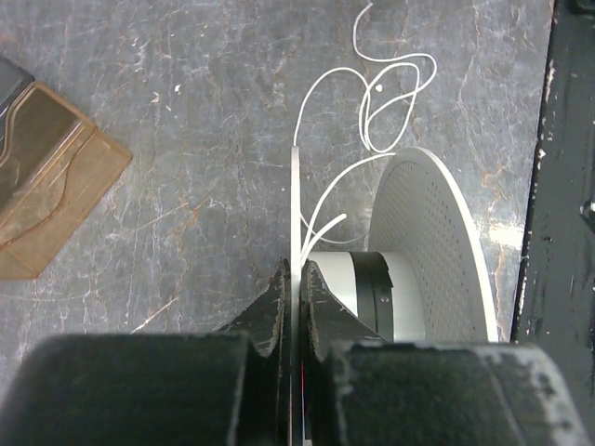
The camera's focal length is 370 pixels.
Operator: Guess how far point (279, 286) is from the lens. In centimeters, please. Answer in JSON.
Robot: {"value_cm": 11.4}
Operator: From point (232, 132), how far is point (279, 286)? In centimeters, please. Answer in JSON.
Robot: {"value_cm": 27.5}
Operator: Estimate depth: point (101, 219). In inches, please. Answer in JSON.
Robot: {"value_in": 13.9}
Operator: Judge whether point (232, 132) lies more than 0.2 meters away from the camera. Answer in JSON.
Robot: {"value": true}
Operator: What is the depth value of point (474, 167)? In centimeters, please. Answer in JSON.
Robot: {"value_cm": 33.2}
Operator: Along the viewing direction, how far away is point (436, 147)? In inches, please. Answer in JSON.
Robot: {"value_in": 13.3}
